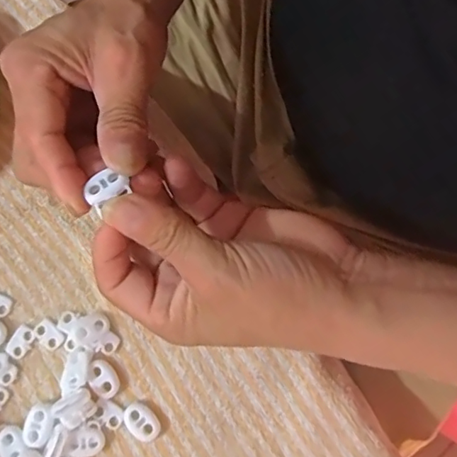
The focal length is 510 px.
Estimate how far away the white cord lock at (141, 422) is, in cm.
28.9
